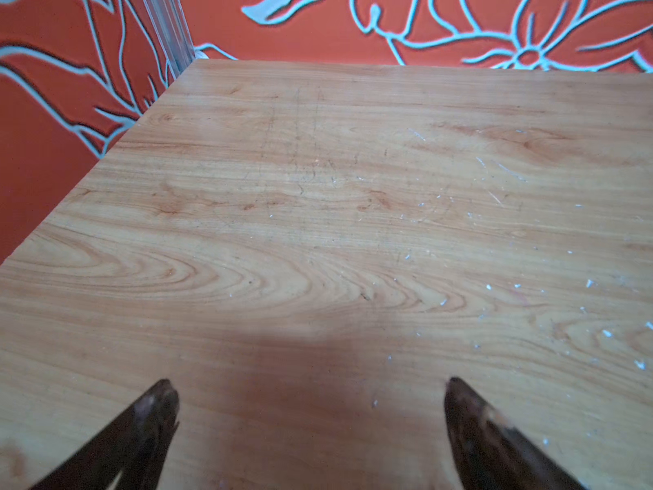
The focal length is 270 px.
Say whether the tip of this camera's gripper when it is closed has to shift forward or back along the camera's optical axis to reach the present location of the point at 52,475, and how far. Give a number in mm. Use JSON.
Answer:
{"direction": "back", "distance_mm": 36}

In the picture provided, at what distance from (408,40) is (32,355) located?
0.502 m

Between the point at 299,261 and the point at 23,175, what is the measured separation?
28.4 cm

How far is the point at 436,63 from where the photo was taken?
400mm

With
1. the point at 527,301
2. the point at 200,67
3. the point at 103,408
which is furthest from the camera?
the point at 200,67

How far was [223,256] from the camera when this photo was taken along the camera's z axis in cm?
20.6

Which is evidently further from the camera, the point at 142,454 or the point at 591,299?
the point at 591,299

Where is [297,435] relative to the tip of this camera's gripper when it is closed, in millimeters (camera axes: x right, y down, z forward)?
(-8, 44, 50)

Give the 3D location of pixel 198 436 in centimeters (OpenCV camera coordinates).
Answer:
(-6.8, 9.4, 14.4)

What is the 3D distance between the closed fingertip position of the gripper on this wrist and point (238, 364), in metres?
0.084

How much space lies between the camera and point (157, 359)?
0.164 m

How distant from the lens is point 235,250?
0.685 ft

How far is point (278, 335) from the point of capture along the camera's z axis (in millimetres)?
174

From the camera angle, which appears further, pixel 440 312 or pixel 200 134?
pixel 200 134

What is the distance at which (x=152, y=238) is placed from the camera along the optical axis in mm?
215

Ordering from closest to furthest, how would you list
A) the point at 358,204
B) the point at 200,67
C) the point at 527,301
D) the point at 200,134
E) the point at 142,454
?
the point at 142,454, the point at 527,301, the point at 358,204, the point at 200,134, the point at 200,67

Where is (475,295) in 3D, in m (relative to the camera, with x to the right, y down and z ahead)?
(0.097, 0.031, 0.190)

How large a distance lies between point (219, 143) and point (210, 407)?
0.776 feet

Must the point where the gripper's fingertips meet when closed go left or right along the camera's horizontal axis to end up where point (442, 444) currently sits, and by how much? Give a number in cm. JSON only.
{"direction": "right", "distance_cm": 6.5}

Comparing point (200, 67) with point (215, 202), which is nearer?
point (215, 202)

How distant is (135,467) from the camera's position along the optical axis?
3.16 inches

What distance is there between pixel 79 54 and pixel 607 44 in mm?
637

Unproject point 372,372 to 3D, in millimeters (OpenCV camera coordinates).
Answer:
(26, 68, 163)

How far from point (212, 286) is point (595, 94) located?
1.472 ft

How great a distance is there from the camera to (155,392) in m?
0.086

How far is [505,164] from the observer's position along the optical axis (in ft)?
0.863

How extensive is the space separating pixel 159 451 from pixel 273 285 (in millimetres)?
113
